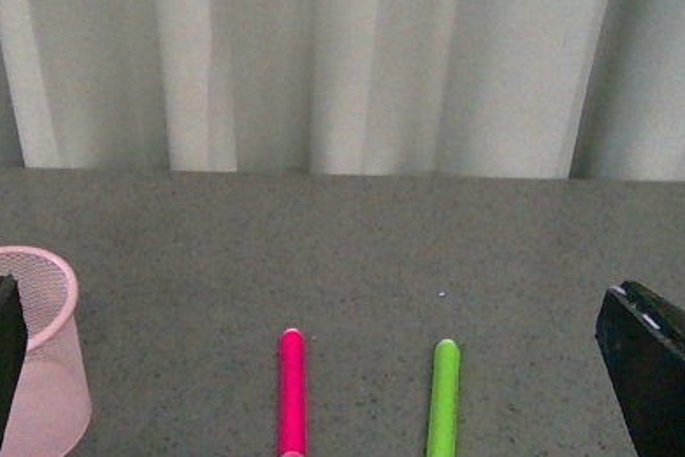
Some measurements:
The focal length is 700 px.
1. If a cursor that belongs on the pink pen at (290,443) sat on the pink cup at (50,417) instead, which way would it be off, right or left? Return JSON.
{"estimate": "left"}
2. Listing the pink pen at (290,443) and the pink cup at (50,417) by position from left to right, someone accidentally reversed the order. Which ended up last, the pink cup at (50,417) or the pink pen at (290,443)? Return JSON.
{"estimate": "the pink cup"}
